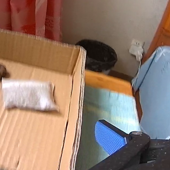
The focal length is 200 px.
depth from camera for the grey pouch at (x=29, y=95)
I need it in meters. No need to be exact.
0.28m
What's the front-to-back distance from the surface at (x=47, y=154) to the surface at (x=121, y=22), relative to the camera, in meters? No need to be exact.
0.91m
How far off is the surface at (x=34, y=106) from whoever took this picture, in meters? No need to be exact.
0.27m
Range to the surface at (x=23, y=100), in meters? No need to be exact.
0.27m
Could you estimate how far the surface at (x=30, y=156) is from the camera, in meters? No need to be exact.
0.22m
